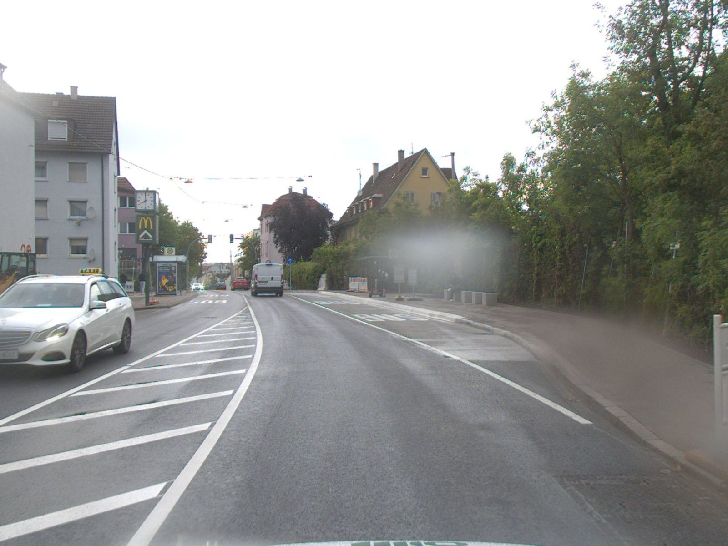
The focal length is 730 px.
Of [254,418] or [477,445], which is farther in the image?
[254,418]

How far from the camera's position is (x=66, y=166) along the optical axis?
53155 mm

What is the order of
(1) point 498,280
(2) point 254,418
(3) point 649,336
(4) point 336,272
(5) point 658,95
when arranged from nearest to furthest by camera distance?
(2) point 254,418
(3) point 649,336
(5) point 658,95
(1) point 498,280
(4) point 336,272

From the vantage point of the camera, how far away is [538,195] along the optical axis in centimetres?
2698

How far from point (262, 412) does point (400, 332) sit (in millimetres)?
11472

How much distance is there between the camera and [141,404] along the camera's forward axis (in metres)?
8.80

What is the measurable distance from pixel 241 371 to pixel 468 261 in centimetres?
2915

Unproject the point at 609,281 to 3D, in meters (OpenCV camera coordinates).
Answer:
(7.18, 0.23, 21.37)

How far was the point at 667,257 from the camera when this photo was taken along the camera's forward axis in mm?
15640

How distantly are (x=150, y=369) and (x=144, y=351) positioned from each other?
10.5 feet

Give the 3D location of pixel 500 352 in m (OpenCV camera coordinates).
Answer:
(2.63, 1.47, 14.18)

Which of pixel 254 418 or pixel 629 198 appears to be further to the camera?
pixel 629 198

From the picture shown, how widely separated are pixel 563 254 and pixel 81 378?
1932cm

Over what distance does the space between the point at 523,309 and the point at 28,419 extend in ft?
69.3

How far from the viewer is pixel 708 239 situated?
11.7m

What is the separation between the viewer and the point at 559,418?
24.8 feet

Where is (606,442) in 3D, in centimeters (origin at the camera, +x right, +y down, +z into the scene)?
(217, 145, 657)

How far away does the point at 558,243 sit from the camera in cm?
2671

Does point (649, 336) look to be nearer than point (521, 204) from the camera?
Yes

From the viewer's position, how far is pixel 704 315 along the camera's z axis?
1233cm

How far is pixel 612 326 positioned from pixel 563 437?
38.4 ft

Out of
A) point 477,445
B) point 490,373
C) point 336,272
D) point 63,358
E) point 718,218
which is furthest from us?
point 336,272

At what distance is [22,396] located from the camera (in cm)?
944
